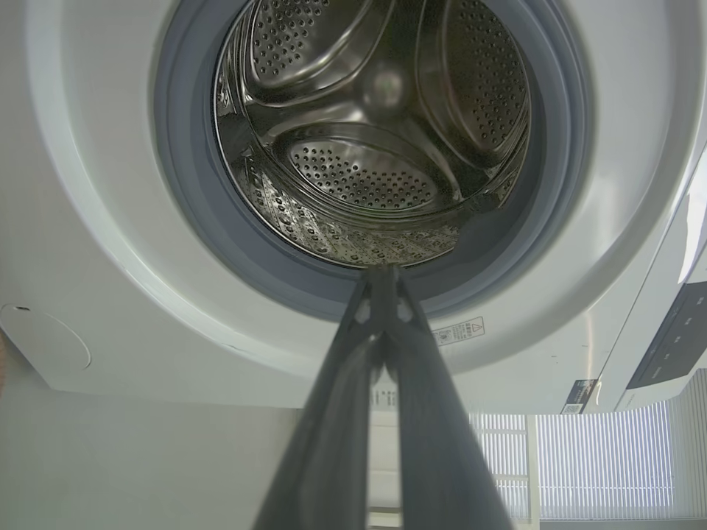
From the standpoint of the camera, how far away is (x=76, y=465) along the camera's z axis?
0.599m

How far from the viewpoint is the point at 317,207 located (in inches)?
28.82

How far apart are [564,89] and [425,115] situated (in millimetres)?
408

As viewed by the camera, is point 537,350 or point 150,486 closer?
point 537,350

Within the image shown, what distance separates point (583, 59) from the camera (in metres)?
0.229

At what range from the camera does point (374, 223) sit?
2.478 ft

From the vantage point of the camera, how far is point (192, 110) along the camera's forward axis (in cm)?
30.1

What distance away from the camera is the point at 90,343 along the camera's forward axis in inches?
17.66

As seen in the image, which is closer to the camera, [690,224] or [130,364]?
[690,224]

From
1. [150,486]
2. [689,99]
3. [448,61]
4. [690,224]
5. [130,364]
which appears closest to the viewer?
[689,99]

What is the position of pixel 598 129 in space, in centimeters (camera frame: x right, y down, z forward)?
(18.5, -10.3, 25.3)

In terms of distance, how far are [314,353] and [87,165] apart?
0.285 m

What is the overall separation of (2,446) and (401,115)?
2.456 ft

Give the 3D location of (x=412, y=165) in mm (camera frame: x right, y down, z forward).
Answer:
(114, -192, 692)

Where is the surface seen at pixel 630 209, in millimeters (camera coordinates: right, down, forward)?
(231, -46, 278)

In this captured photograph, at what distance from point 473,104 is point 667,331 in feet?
1.469

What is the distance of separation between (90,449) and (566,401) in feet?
2.395

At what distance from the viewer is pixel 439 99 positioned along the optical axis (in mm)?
602

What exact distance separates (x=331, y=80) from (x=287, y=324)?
427mm

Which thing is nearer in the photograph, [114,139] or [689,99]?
[689,99]

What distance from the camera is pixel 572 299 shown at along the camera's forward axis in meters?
0.333

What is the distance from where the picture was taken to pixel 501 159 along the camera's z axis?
637mm

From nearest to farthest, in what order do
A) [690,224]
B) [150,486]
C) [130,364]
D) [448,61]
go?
[690,224], [130,364], [448,61], [150,486]
